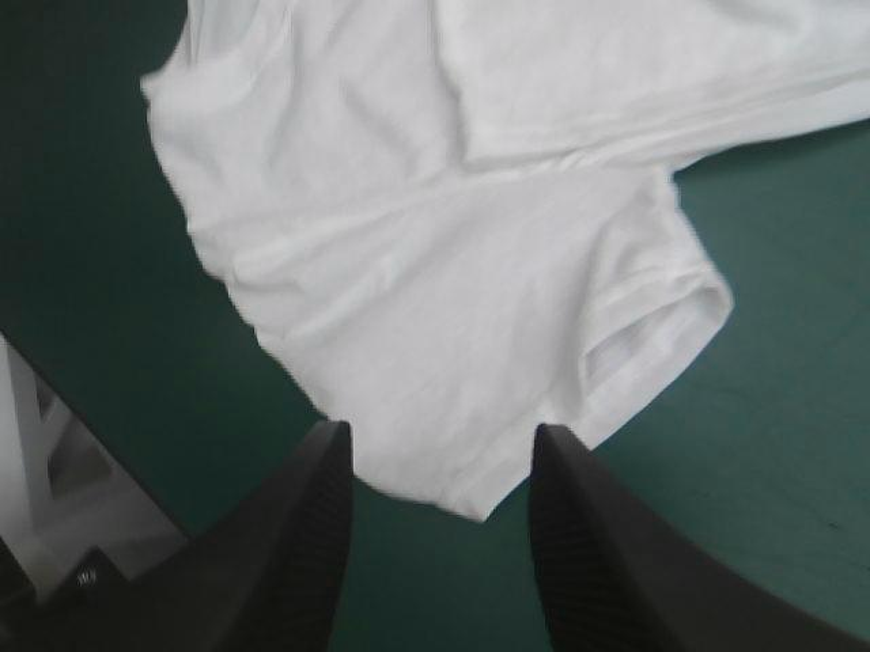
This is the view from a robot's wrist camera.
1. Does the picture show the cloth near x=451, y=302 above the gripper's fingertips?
Yes.
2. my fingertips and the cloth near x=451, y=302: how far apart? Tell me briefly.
Close to 181 millimeters.
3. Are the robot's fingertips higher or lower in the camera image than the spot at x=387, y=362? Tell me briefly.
In the camera image, the robot's fingertips appear lower than the spot at x=387, y=362.
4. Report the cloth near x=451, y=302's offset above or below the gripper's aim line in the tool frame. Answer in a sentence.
Move the gripper 36 millimeters down.
